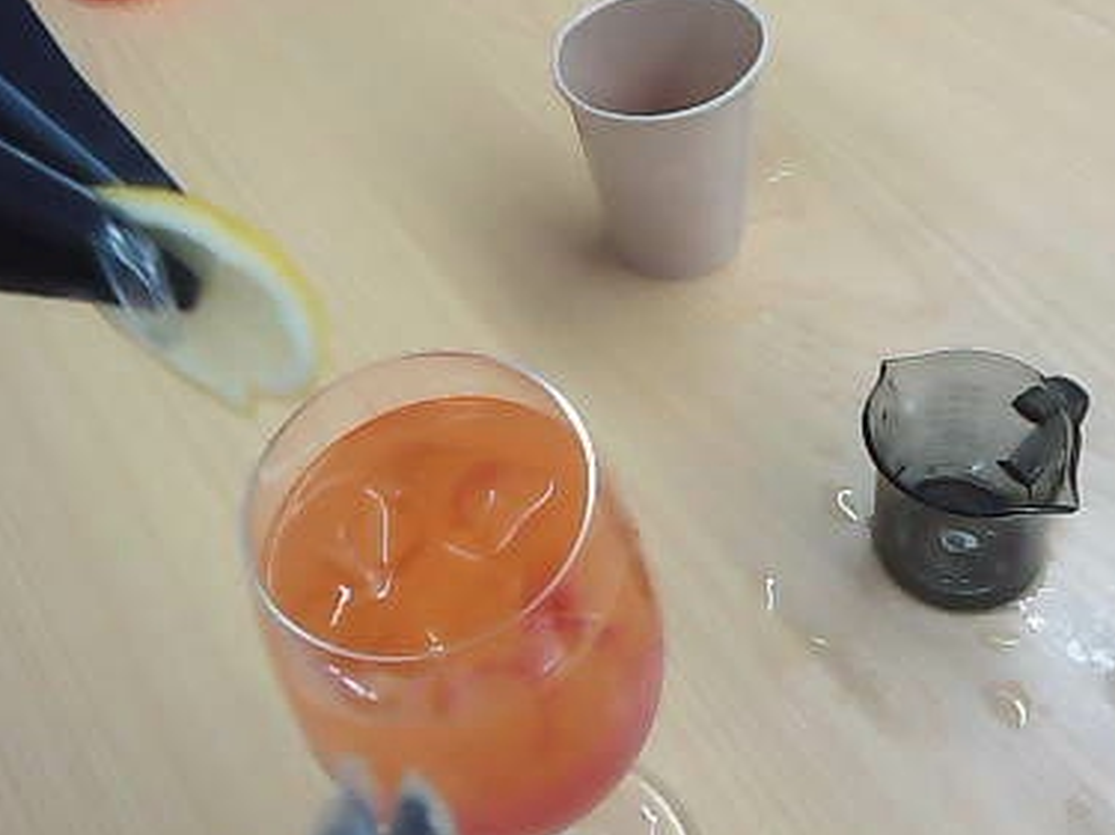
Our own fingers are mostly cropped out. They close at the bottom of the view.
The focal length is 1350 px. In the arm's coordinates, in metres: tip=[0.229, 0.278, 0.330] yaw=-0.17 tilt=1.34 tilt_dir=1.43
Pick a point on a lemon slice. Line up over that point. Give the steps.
Lemon slice: pixel (233, 298)
Going straight down, the gripper lands: below the picture
Error right in the picture ≈ -0.047 m
Error up in the picture ≈ 0.112 m
Picture right, in the arm's axes = (cos(yaw), sin(yaw)) = (cos(-0.17), sin(-0.17)) = (0.986, -0.169)
Picture up, in the arm's axes = (-sin(yaw), cos(yaw)) = (0.169, 0.986)
Move = error right · picture right + error up · picture up = -0.047 · (0.986, -0.169) + 0.112 · (0.169, 0.986) = (-0.027, 0.118) m
New position = tip + move = (0.229, 0.278) + (-0.027, 0.118) = (0.202, 0.396) m
Distance to move = √((-0.027)² + 0.118²) = 0.121 m
Lined up before the move (within 0.02 m)? 0.121 ≥ 0.02, so no
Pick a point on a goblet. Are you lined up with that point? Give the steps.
Goblet: pixel (453, 601)
Going straight down, the gripper lands: below the picture
Error right in the picture ≈ -0.020 m
Error up in the picture ≈ 0.090 m
Picture right, in the arm's axes = (cos(yaw), sin(yaw)) = (cos(-0.17), sin(-0.17)) = (0.986, -0.169)
Picture up, in the arm's axes = (-sin(yaw), cos(yaw)) = (0.169, 0.986)
Move = error right · picture right + error up · picture up = -0.020 · (0.986, -0.169) + 0.090 · (0.169, 0.986) = (-0.005, 0.092) m
New position = tip + move = (0.229, 0.278) + (-0.005, 0.092) = (0.224, 0.370) m
Distance to move = √((-0.005)² + 0.092²) = 0.092 m
Lined up (within 0.02 m)? 0.092 ≥ 0.02, so no
